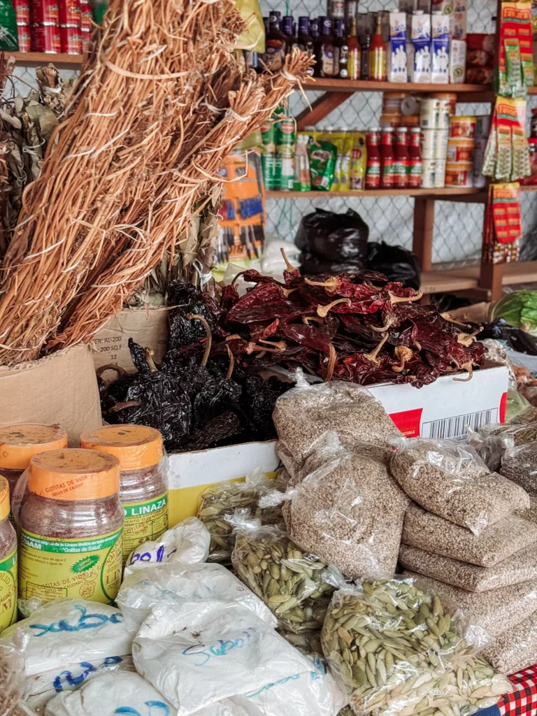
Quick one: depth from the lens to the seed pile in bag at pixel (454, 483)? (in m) I'd estimate 1.205 m.
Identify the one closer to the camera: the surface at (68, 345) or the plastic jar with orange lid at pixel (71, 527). The plastic jar with orange lid at pixel (71, 527), I think.
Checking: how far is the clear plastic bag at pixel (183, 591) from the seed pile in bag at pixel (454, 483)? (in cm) I get 30.1 cm.
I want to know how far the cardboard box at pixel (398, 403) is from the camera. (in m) Estimated at 1.532 m.
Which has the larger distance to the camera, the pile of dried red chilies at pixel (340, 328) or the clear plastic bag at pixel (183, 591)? The pile of dried red chilies is deeper.
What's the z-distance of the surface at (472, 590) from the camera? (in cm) 117.2 cm.
